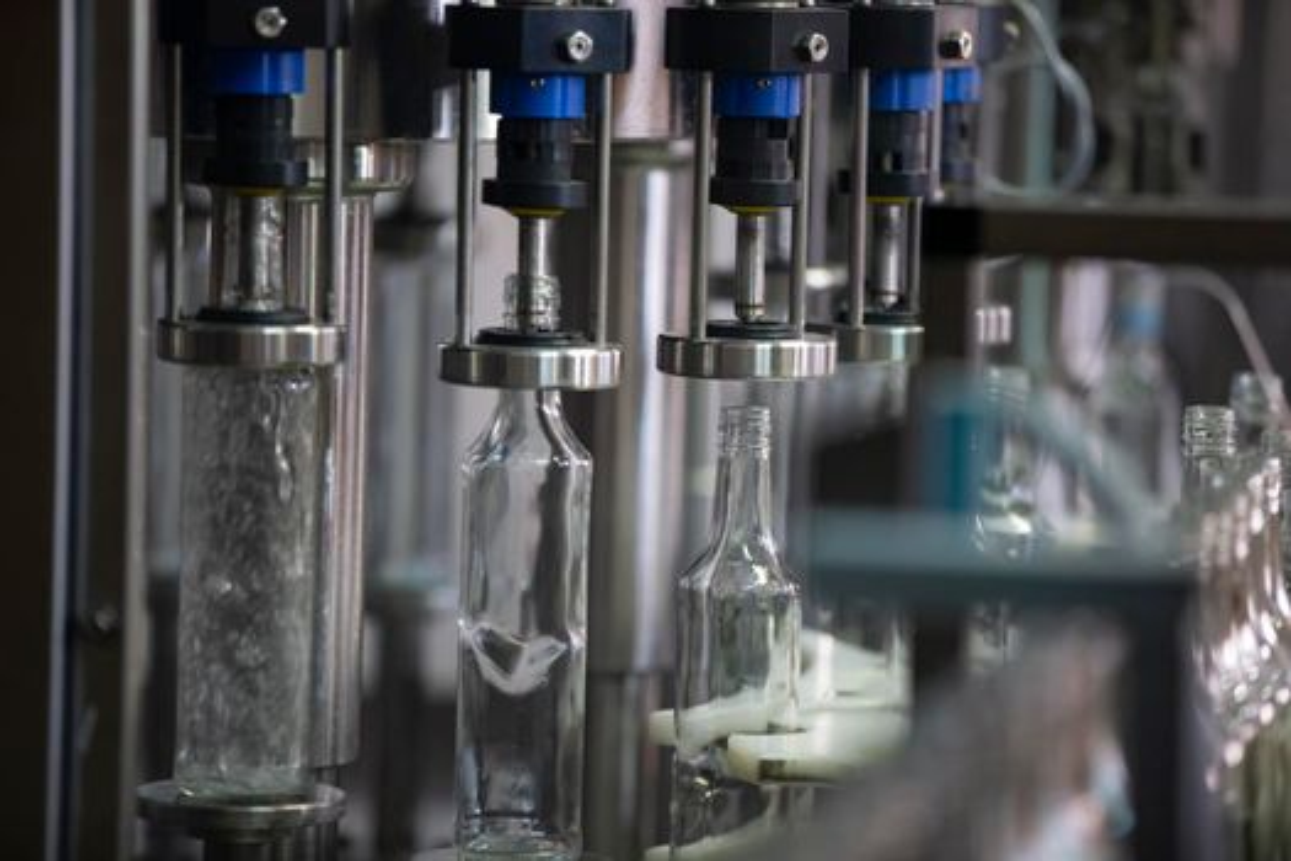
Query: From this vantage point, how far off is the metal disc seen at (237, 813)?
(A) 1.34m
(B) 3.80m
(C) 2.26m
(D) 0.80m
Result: C
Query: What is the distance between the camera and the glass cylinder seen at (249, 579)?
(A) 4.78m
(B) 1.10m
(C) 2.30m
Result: C
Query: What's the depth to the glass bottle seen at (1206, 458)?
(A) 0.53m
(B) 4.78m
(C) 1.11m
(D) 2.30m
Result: D
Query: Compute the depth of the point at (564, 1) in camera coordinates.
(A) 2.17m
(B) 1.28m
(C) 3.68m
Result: A
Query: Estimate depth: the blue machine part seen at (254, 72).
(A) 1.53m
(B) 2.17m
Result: B
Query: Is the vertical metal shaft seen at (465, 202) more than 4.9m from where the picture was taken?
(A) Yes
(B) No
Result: B
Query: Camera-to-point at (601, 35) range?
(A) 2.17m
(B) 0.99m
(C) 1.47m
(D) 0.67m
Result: A
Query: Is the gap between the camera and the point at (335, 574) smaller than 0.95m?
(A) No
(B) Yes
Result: A
